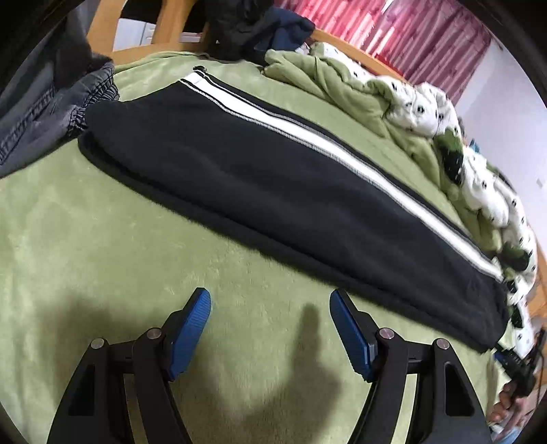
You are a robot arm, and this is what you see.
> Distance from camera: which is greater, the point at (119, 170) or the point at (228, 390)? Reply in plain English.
The point at (119, 170) is farther.
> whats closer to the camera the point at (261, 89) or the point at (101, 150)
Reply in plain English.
The point at (101, 150), it seems.
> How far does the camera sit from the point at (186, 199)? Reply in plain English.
Around 5.6 inches.
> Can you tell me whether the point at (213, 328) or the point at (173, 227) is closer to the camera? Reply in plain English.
Pretty sure it's the point at (213, 328).
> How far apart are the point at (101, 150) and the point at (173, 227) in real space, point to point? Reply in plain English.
Best guess: 4.5 inches.
